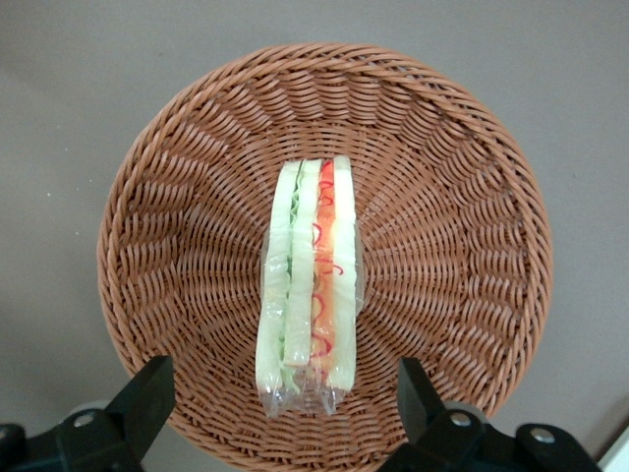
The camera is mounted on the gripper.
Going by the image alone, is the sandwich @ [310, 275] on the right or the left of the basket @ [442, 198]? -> left
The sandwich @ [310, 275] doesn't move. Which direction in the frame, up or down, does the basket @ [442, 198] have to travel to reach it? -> down
